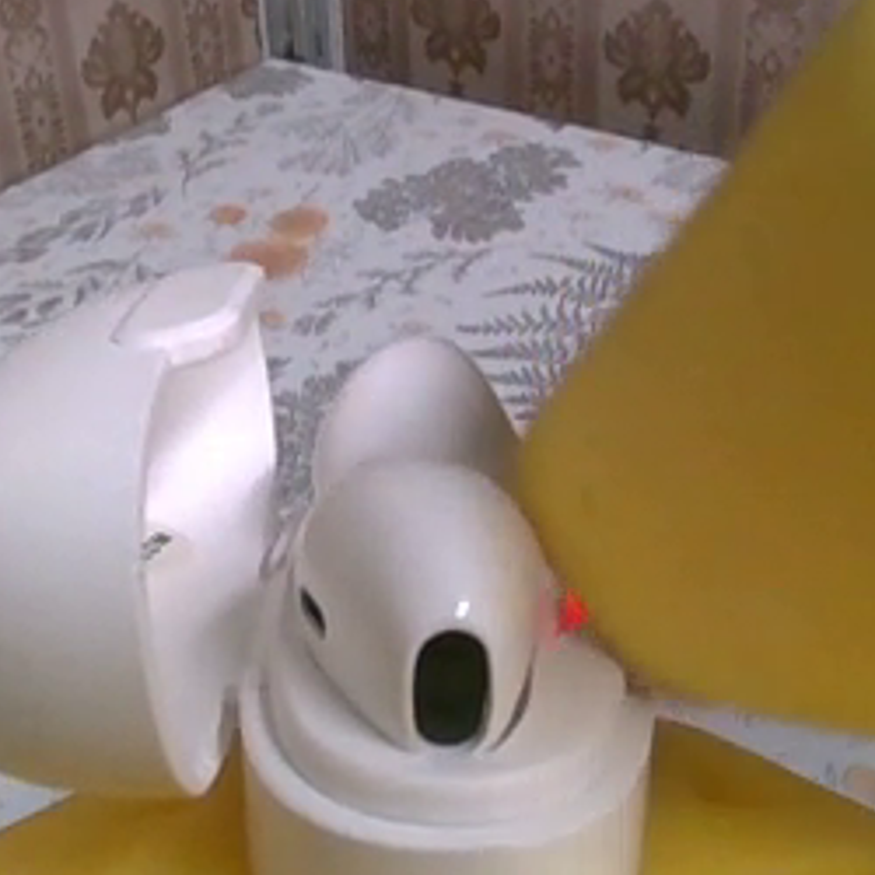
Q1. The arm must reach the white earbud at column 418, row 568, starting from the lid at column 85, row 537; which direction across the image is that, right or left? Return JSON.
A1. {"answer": "right"}

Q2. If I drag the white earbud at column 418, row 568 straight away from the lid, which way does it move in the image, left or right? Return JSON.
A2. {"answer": "right"}

